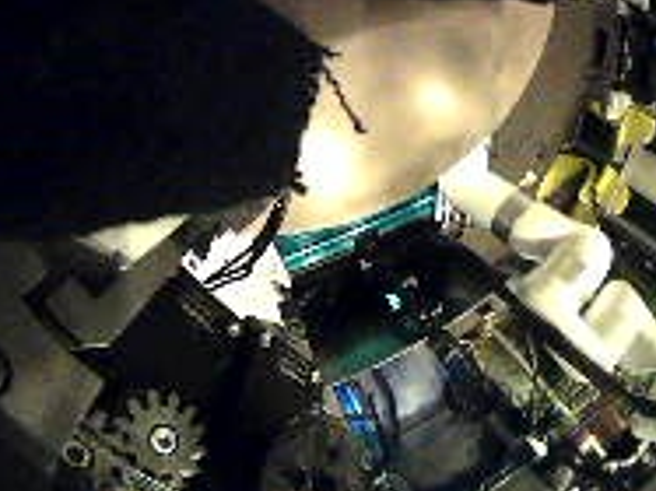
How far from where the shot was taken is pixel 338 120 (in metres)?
0.262

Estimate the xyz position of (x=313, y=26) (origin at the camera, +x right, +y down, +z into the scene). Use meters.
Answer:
(-0.013, -0.196, 0.186)

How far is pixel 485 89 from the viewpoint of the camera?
0.993 feet

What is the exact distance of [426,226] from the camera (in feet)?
1.785

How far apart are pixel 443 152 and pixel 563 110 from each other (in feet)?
7.938

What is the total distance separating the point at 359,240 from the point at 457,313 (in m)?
0.211

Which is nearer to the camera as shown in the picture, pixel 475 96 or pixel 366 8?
pixel 366 8

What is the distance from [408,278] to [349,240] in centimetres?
12.4

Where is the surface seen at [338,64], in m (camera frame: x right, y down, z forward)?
(0.011, -0.174, 0.219)

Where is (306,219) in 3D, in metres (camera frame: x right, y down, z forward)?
(-0.027, -0.032, 0.338)

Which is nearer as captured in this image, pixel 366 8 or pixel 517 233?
pixel 366 8

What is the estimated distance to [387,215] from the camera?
482 millimetres

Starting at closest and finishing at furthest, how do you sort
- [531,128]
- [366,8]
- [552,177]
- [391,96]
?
[366,8], [391,96], [531,128], [552,177]

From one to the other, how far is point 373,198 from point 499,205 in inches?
9.20

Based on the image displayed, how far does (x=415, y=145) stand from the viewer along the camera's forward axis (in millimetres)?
322

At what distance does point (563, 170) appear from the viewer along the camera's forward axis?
1.936 m

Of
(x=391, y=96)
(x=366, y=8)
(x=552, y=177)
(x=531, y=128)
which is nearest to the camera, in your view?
(x=366, y=8)

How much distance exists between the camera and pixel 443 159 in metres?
0.360

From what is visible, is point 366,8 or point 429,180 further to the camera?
point 429,180

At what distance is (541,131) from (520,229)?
6.755 ft

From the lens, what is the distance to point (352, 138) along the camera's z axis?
0.282 metres

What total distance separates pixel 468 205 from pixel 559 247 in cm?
18.1

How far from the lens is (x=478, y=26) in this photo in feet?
0.760
